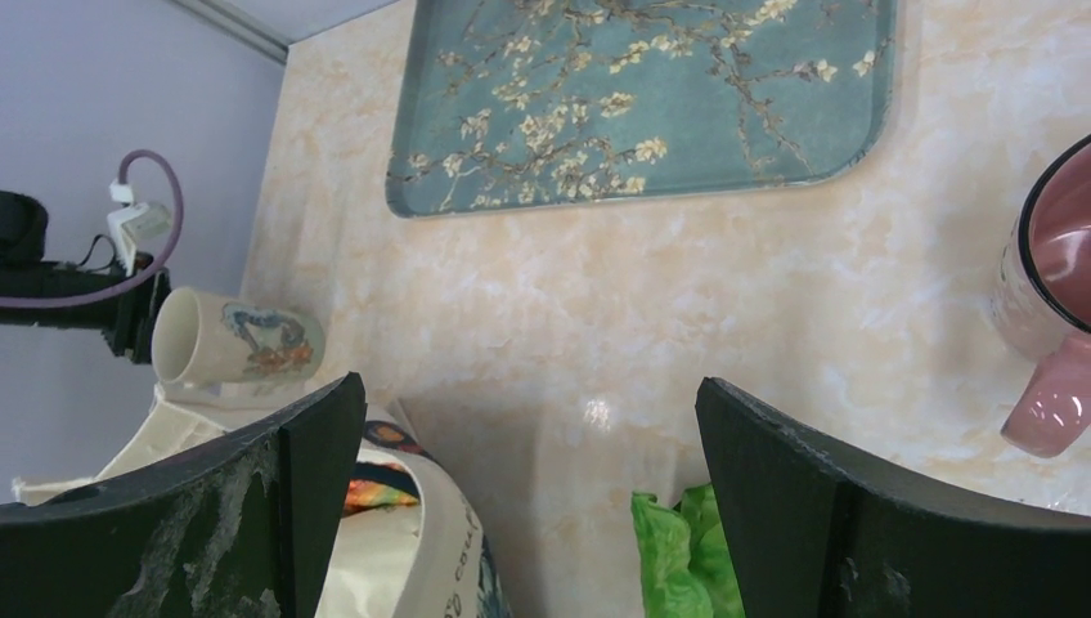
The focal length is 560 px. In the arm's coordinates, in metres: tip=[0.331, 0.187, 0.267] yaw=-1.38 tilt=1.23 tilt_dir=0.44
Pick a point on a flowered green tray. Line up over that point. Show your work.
Flowered green tray: at (580, 99)
Where the gripper would land: (761, 437)
Error right in the image ≈ -0.114 m
Error up in the image ≈ 0.280 m
Image right, in the arm's axes = (cos(yaw), sin(yaw)) = (cos(-1.38), sin(-1.38)) = (0.190, -0.982)
Image up, in the arm's axes = (-sin(yaw), cos(yaw)) = (0.982, 0.190)
Move = error right × image right + error up × image up = -0.114 × (0.190, -0.982) + 0.280 × (0.982, 0.190) = (0.253, 0.165) m
New position = tip + move = (0.331, 0.187) + (0.253, 0.165) = (0.584, 0.352) m
Distance to move = √(0.253² + 0.165²) = 0.302 m
Lined up before the move (within 0.02 m)? 0.302 ≥ 0.02, so no
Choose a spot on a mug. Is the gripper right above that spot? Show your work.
Mug: at (1040, 303)
Where the gripper would land: (761, 437)
Error right in the image ≈ 0.128 m
Error up in the image ≈ 0.037 m
Image right, in the arm's axes = (cos(yaw), sin(yaw)) = (cos(-1.38), sin(-1.38)) = (0.190, -0.982)
Image up, in the arm's axes = (-sin(yaw), cos(yaw)) = (0.982, 0.190)
Move = error right × image right + error up × image up = 0.128 × (0.190, -0.982) + 0.037 × (0.982, 0.190) = (0.061, -0.119) m
New position = tip + move = (0.331, 0.187) + (0.061, -0.119) = (0.392, 0.068) m
Distance to move = √(0.061² + (-0.119)²) = 0.134 m
Lined up (within 0.02 m)? 0.134 ≥ 0.02, so no
